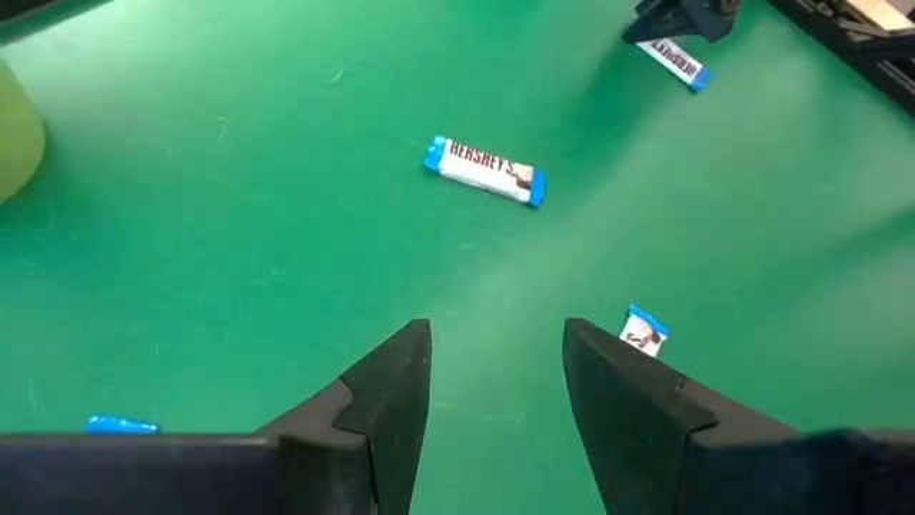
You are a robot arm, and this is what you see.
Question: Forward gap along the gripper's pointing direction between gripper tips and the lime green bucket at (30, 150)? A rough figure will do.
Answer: Looks like 18 centimeters.

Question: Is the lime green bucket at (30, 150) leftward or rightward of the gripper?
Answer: Going by the photo, left.

